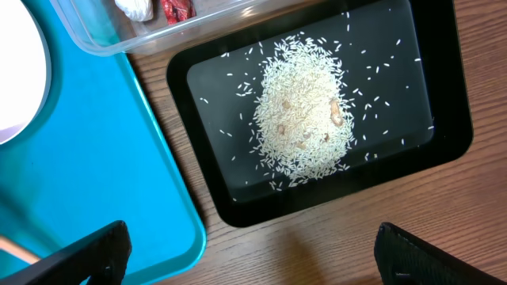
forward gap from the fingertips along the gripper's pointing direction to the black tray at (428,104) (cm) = 20.7
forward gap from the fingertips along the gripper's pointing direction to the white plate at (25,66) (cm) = 19.8
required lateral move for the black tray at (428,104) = right
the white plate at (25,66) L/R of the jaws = left
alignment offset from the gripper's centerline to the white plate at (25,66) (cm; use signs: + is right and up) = [-23.4, 3.3]
